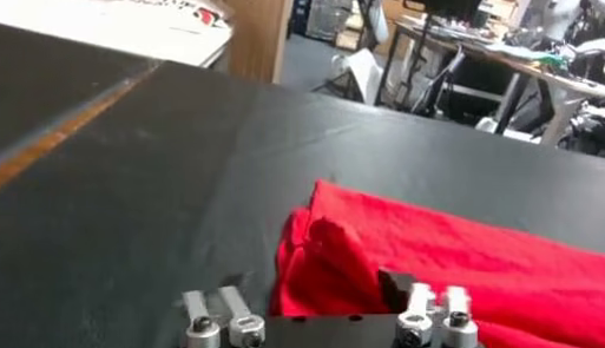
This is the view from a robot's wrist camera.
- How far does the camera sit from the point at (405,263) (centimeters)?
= 26.5
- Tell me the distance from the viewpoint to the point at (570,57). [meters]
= 2.331
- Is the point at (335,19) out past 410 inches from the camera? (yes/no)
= no
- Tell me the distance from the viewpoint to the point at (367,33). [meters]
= 3.880
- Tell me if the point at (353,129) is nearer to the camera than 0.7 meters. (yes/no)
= yes
